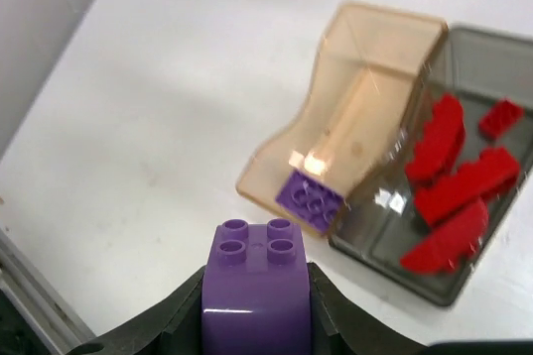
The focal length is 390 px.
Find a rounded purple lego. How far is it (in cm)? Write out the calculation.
Position in the image: (256, 298)
Edges: (202, 298), (310, 295)
Size in the image = √((310 - 202)² + (298 - 295)²) = 108 px
Physical size ≈ 3.1 cm
Distance = focal length · physical size / size in the image = 390 · 3.1 / 108 = 11.2 cm
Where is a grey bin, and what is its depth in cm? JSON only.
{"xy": [516, 43], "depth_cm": 22.3}
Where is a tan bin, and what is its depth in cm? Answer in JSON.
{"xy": [372, 41], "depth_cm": 30.1}
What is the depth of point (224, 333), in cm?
11.1
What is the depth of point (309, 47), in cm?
36.4
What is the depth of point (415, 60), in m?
0.294
